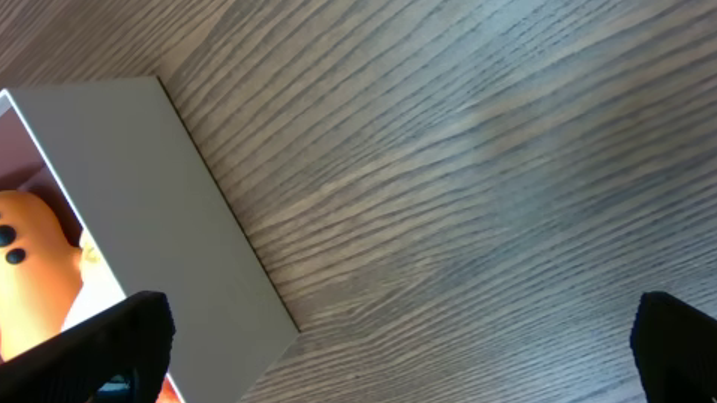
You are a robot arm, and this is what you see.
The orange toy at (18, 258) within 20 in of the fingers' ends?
Yes
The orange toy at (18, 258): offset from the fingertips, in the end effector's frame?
9.5 in left, 4.9 in down, 6.8 in forward
